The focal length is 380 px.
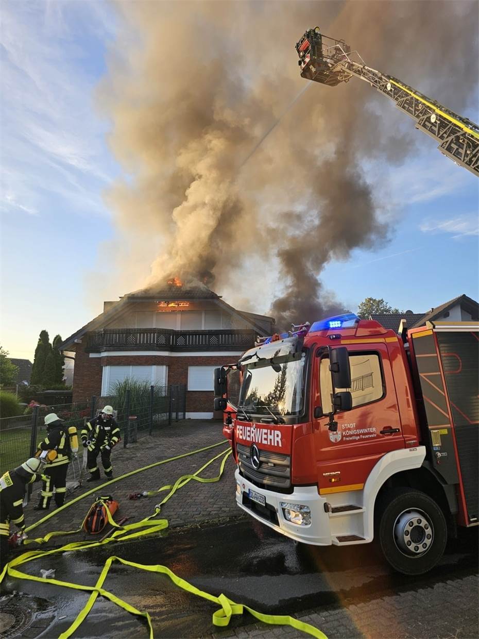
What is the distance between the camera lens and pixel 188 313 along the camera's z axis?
70.4 ft

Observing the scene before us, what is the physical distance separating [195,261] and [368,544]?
62.3 feet

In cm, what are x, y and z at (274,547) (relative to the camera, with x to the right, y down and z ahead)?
(39, 255, 421)

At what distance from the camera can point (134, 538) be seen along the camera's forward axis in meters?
4.64

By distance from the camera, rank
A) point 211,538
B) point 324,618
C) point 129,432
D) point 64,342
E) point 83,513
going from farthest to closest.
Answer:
point 64,342 → point 129,432 → point 83,513 → point 211,538 → point 324,618

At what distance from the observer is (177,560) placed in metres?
3.98

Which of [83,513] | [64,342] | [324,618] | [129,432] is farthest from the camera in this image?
[64,342]

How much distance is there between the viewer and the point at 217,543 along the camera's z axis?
4.38m

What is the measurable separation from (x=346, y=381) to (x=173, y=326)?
18607mm

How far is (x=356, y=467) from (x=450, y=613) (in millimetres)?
1194

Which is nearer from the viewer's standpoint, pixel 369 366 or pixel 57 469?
pixel 369 366

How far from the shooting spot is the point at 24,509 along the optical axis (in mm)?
5883

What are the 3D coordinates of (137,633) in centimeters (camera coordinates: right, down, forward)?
(-76, 234, 279)

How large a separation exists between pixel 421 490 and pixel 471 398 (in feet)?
3.63

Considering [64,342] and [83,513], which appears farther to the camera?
[64,342]

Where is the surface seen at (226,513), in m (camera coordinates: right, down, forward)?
(-0.19, 2.78, 5.37)

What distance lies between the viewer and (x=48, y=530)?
4.99 metres

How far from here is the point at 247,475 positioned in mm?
4258

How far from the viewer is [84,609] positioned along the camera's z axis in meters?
3.06

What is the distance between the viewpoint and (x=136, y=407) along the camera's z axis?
12.2 metres

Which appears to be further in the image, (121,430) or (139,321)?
(139,321)

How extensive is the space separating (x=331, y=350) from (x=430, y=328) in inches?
48.7

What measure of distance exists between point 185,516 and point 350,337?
3.54 m
